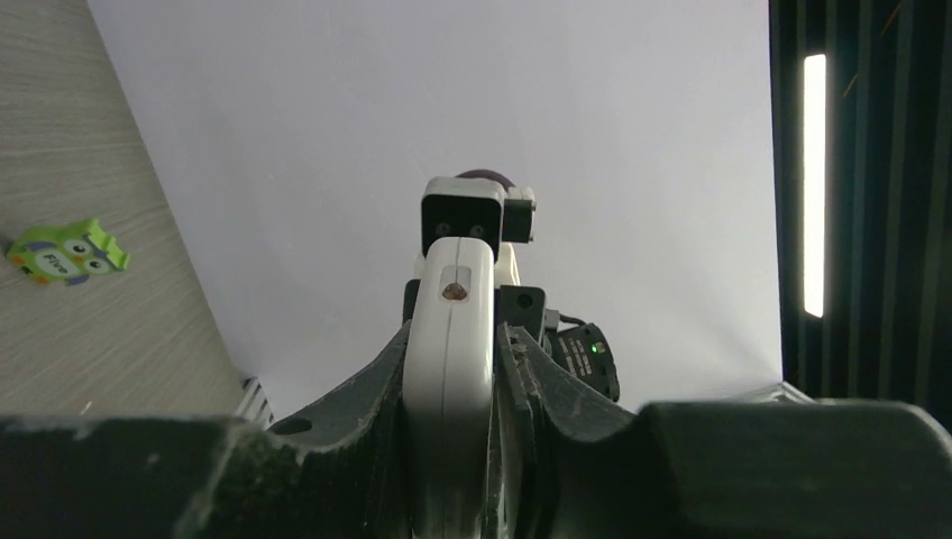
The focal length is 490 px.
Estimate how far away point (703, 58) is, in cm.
73.9
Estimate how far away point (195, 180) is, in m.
0.681
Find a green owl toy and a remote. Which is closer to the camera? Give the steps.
Green owl toy: at (65, 253), depth ≈ 39.4 cm
Remote: at (449, 359), depth ≈ 9.4 cm
Depths: 9.4 < 39.4
Closer: remote
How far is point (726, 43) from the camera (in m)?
0.738
